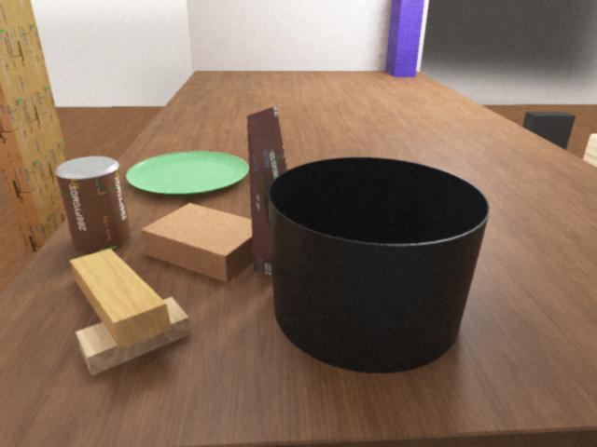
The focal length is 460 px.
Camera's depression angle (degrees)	27
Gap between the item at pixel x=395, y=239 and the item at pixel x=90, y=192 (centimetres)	23
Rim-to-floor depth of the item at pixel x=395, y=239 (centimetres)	13
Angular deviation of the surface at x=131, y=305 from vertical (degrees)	80
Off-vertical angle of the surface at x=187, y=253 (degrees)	0
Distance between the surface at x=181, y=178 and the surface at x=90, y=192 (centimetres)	28
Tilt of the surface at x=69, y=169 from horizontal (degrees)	2
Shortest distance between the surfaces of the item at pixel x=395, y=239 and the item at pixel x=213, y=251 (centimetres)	6
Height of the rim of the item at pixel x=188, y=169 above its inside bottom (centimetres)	1
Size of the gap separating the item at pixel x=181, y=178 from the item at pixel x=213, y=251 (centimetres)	9
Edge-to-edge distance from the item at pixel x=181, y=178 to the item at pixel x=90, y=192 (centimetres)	10
